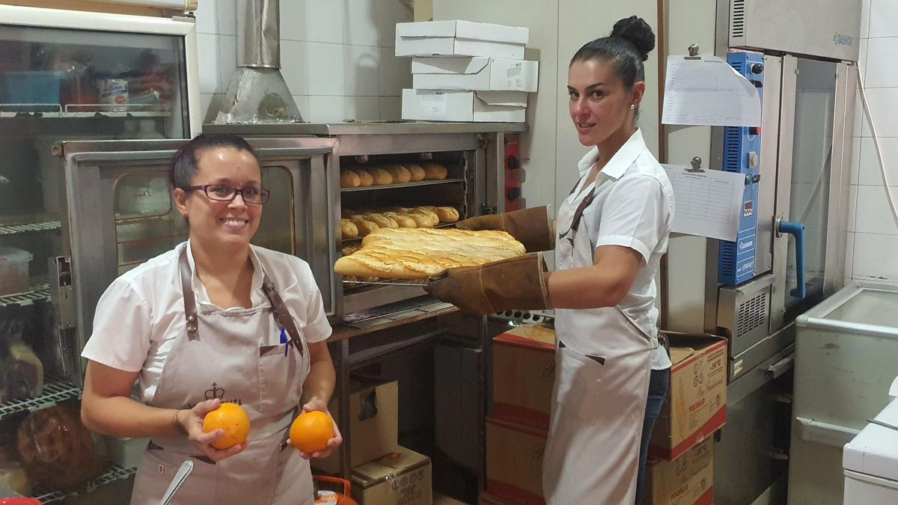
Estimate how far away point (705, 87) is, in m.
2.615
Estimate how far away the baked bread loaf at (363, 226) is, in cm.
282.6
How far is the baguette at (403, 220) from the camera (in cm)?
290.6
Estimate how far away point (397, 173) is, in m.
2.947
